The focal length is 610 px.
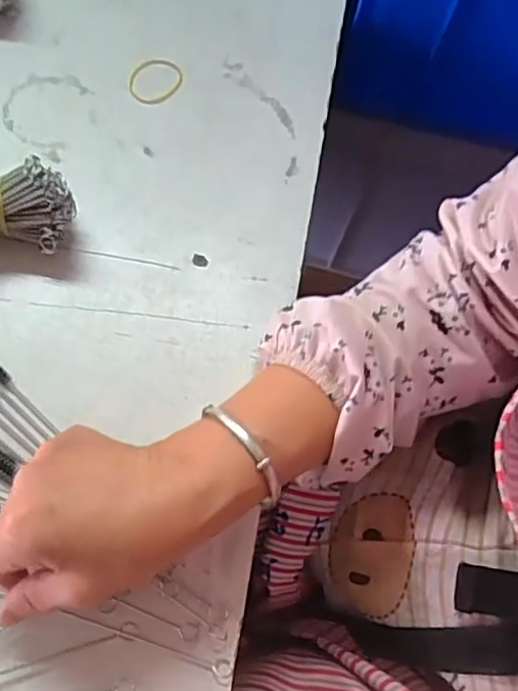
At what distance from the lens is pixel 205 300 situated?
403mm

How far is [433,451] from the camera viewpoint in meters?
0.386

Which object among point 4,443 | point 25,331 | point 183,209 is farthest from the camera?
point 183,209

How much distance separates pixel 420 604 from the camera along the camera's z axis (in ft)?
1.144

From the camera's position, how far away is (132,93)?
0.472 metres

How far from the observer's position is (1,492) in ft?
1.059

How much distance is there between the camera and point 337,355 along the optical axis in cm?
29.7

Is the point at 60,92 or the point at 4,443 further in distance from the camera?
the point at 60,92

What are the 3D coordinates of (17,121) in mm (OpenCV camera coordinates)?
(-177, -158, 445)

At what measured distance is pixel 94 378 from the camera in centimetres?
36.7

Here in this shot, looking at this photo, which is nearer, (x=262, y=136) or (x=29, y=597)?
(x=29, y=597)

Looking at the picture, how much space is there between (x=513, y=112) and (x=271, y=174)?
250mm

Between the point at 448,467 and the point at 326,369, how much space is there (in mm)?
124

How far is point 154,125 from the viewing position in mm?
460

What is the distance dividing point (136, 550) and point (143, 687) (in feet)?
0.302

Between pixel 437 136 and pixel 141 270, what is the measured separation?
341mm

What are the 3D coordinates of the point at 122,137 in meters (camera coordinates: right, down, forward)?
(-0.103, -0.145, 0.454)

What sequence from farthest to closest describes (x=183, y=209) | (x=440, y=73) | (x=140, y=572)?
(x=440, y=73)
(x=183, y=209)
(x=140, y=572)

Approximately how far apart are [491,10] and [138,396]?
398mm

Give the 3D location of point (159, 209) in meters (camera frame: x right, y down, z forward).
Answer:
(-0.071, -0.088, 0.423)

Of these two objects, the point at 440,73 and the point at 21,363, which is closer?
the point at 21,363

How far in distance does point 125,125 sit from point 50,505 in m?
0.304

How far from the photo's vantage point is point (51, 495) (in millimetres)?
256
